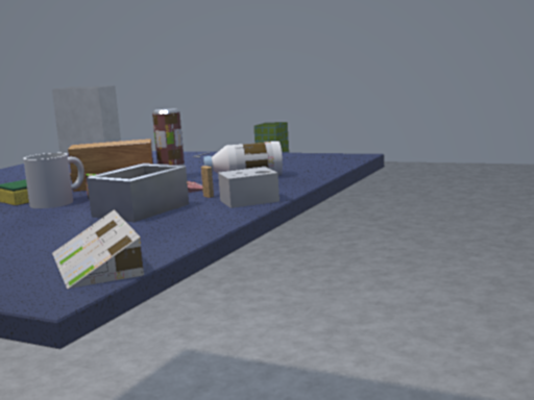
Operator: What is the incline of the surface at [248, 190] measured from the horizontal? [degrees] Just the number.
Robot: 90
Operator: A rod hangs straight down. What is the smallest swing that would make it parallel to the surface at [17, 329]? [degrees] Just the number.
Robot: 0
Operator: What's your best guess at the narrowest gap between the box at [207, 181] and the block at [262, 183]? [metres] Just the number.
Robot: 0.03
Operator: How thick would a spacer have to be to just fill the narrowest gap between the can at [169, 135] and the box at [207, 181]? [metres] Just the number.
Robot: 0.19
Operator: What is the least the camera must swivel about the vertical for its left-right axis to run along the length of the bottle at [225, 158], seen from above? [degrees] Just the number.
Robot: 8
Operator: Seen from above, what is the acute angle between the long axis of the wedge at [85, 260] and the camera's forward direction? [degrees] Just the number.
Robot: 21
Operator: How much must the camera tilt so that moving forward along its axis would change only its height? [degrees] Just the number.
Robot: 78
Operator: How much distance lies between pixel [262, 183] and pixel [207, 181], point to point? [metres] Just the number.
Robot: 0.12
